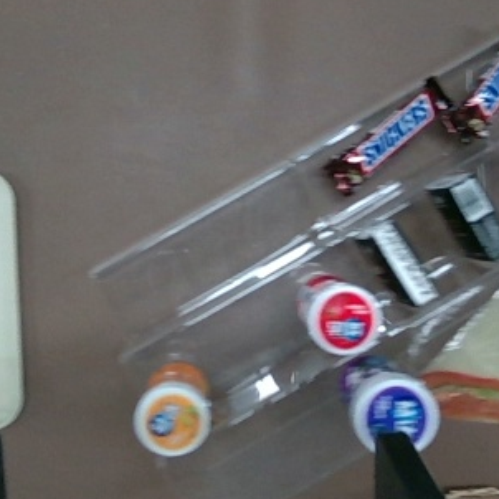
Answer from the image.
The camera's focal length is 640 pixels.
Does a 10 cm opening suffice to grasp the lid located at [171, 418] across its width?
yes
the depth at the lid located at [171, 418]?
~49 cm
